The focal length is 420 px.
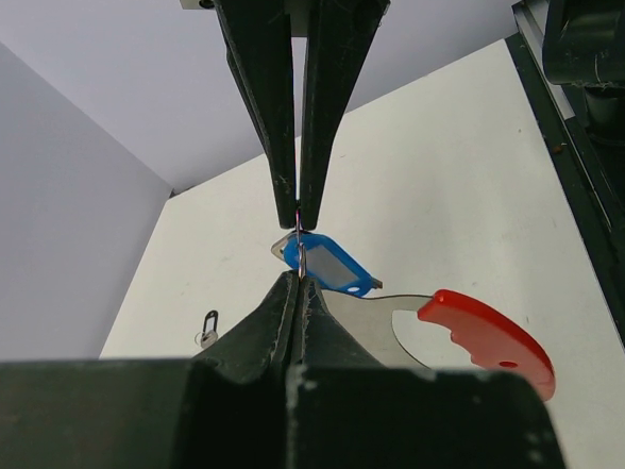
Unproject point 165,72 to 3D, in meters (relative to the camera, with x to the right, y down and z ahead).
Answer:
(-0.257, -0.282, 0.726)

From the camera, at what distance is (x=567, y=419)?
0.936 ft

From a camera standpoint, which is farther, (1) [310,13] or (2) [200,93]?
(2) [200,93]

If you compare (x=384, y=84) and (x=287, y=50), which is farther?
(x=384, y=84)

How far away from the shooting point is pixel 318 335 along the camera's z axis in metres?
0.09

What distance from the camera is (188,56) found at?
69.8 cm

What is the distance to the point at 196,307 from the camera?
61.2 centimetres

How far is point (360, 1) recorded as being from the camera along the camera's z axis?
10.7 cm

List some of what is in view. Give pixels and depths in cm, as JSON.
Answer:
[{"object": "blue key", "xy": [332, 265], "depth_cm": 16.7}]

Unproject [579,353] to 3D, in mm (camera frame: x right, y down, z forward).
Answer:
(197, 88, 304)

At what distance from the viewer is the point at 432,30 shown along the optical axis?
62.5 cm

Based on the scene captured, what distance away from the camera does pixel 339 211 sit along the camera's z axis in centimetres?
55.3

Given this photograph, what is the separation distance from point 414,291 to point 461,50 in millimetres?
430

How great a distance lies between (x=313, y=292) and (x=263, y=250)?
0.48 m

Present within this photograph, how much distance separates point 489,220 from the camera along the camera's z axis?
0.41 meters

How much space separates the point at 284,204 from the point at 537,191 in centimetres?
34.3

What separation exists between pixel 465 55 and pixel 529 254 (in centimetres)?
40.8

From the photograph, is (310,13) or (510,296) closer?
(310,13)
